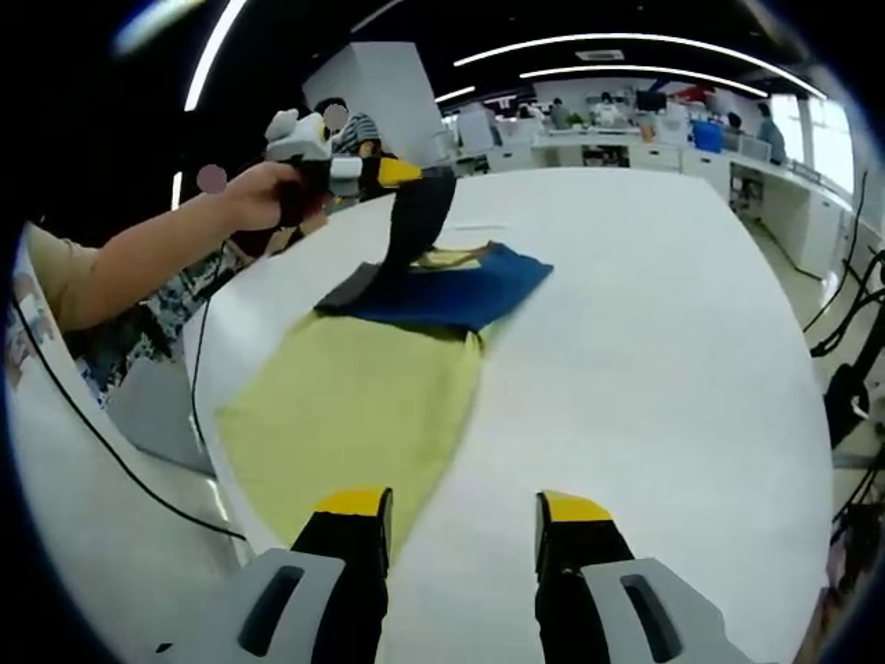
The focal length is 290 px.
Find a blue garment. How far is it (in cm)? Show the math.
Pixel: (468, 298)
Edge pixels: (377, 321), (551, 267)
Span in pixels = √((551 − 377)² + (321 − 267)²) = 182 px
Physical span ≈ 21.6 cm
Distance from the camera = focal length × physical span ÷ span in pixels = 290 × 21.6 ÷ 182 = 34.4 cm
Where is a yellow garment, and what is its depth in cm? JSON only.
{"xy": [357, 401], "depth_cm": 24.8}
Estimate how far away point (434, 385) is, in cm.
23.3
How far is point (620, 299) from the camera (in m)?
0.235
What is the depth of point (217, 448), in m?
0.271
